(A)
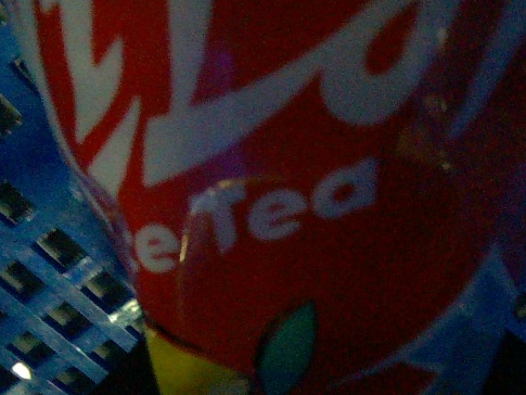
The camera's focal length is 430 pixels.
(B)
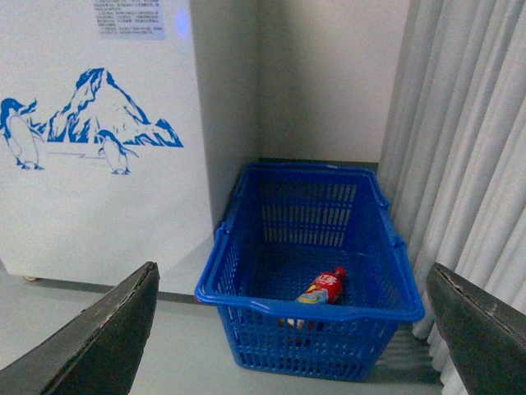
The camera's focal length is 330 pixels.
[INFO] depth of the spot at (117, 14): 440 mm.
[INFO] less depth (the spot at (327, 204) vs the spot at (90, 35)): The spot at (90, 35).
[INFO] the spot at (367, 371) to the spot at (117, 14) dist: 702 mm.
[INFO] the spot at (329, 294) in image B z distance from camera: 743 mm.
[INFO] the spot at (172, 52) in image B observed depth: 459 mm.
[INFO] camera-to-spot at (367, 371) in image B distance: 593 mm.
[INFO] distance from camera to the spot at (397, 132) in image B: 822 mm.
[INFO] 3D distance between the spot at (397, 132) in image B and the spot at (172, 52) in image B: 592 mm.
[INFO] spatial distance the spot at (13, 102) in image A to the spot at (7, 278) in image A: 44 mm.
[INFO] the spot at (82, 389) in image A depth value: 119 mm.
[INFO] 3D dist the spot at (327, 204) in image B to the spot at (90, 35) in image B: 638 mm.
